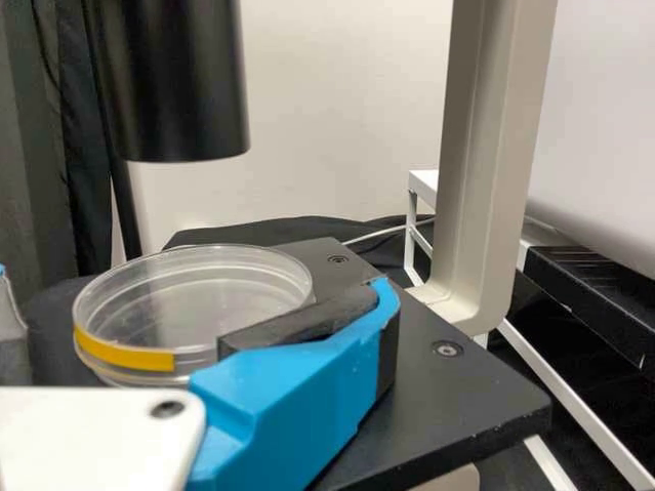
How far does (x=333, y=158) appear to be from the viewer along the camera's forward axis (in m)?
0.927

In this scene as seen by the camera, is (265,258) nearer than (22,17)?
Yes

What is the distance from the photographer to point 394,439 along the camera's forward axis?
0.453ft

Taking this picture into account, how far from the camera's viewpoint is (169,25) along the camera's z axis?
128 mm

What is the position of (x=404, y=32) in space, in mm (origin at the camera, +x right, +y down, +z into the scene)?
(143, -397, 862)

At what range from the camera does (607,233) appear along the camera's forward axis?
0.292 m

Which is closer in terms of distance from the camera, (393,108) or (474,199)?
(474,199)

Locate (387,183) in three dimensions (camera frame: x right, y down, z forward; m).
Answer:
(0.125, -0.127, 0.955)

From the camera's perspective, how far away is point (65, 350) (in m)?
0.182

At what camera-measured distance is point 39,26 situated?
0.698m

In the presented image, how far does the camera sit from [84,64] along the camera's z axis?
0.752m

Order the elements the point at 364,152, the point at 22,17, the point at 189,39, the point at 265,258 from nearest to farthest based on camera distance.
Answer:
1. the point at 189,39
2. the point at 265,258
3. the point at 22,17
4. the point at 364,152

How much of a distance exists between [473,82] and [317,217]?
0.763 m

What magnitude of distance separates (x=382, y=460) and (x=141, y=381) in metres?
0.080

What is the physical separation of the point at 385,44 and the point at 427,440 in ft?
2.790

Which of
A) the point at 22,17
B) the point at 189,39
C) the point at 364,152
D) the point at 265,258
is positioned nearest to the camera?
the point at 189,39

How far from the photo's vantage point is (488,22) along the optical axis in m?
0.190

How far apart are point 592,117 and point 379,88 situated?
0.633 m

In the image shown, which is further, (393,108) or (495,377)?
(393,108)

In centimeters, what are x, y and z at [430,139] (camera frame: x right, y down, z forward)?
(20.7, -21.4, 93.5)

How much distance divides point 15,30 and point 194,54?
28.98 inches

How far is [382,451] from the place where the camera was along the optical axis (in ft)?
0.439

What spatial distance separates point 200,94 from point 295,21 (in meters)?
0.790
